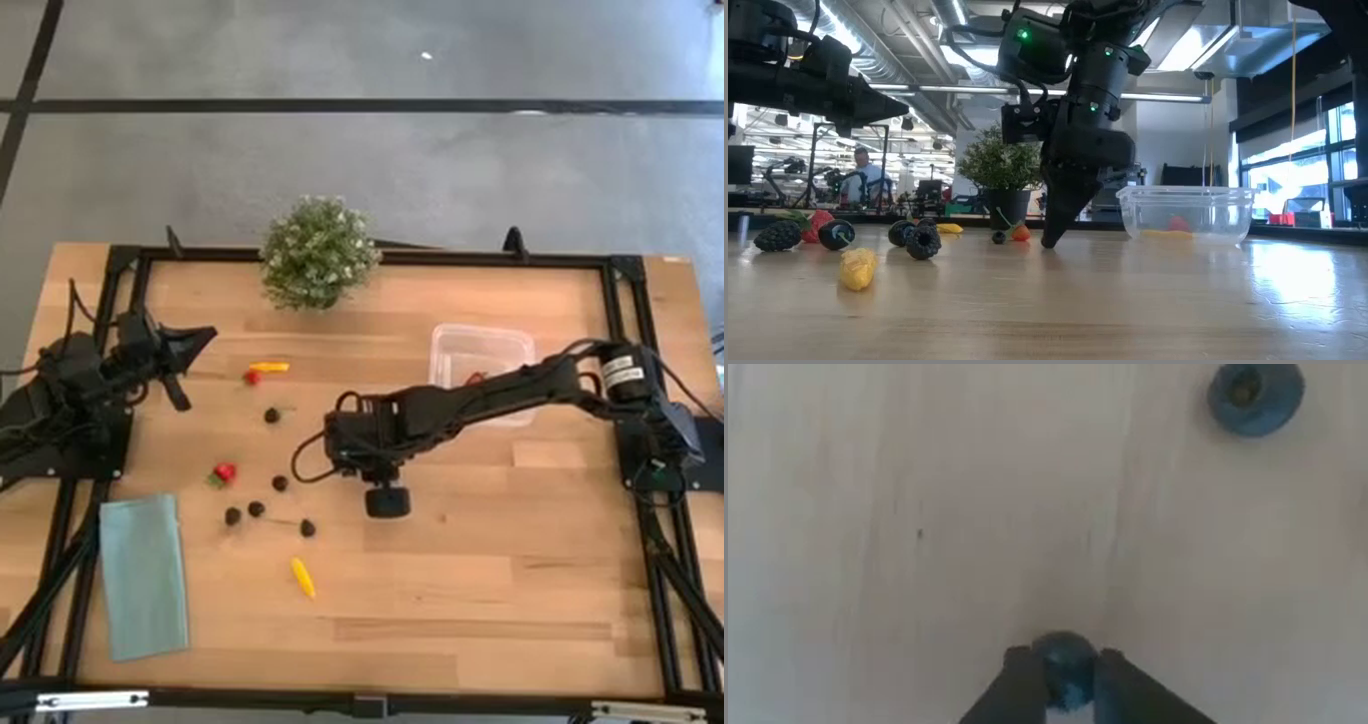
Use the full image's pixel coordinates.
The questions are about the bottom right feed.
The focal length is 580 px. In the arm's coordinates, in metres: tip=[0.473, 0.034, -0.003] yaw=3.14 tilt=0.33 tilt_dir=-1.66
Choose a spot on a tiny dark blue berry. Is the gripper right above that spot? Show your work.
Tiny dark blue berry: at (1061, 663)
Going straight down, the gripper lands at: (1057, 688)
Error right in the image ≈ 0.000 m
Error up in the image ≈ 0.005 m
Image right, in the arm's axes = (cos(yaw), sin(yaw)) = (cos(3.14), sin(3.14)) = (-1.000, 0.002)
Image up, in the arm's axes = (-sin(yaw), cos(yaw)) = (-0.002, -1.000)
Move = error right * image right + error up * image up = 0.000 * (-1.000, 0.002) + 0.005 * (-0.002, -1.000) = (0.000, -0.005) m
New position = tip + move = (0.473, 0.034) + (0.000, -0.005) = (0.473, 0.029) m
Distance to move = sqrt(0.000^2 + (-0.005)^2) = 0.005 m
Lined up (within 0.02 m)? 0.005 < 0.02, so yes
